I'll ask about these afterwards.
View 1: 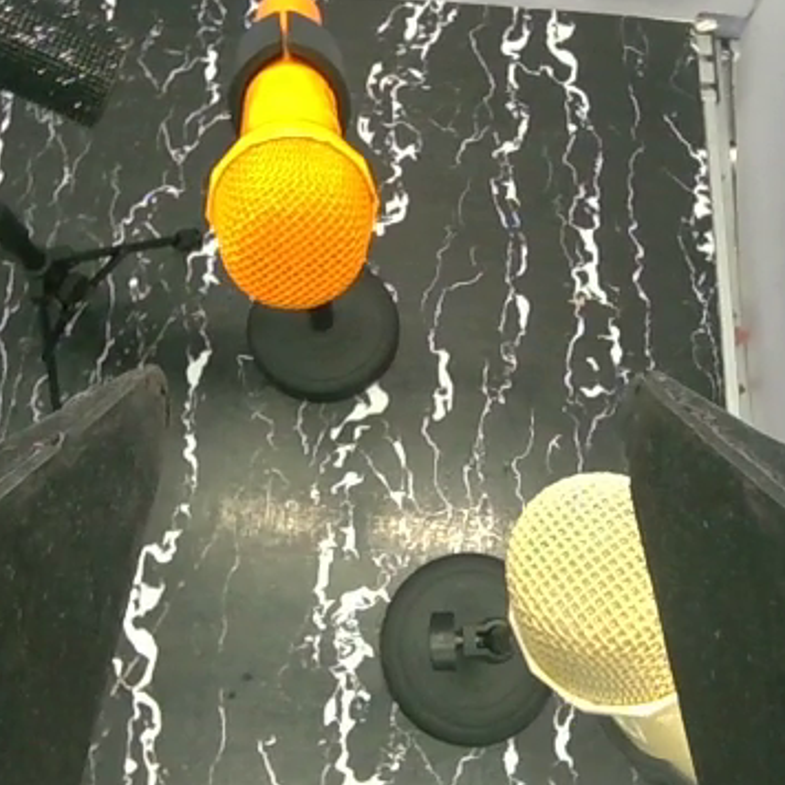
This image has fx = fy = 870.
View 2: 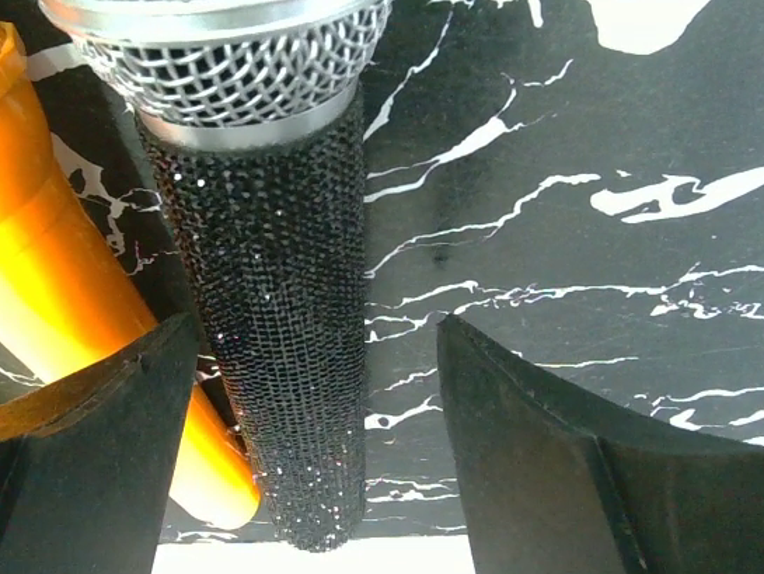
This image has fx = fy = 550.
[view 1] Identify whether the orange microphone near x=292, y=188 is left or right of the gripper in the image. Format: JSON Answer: {"answer": "left"}
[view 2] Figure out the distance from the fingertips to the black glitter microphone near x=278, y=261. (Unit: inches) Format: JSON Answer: {"answer_in": 1.7}
